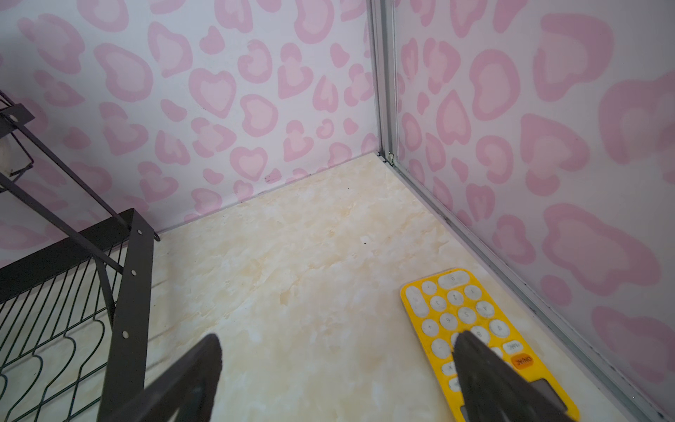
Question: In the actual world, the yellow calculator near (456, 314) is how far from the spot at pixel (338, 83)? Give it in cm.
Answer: 40.7 centimetres or so.

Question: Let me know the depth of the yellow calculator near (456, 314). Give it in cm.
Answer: Looks like 24.0 centimetres.

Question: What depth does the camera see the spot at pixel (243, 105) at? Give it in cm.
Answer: Close to 42.4 centimetres.

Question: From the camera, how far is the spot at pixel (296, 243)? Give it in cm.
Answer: Depth: 37.2 centimetres.

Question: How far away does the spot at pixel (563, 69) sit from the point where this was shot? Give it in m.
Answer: Close to 0.201 metres.

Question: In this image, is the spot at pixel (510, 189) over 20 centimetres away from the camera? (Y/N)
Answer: Y.

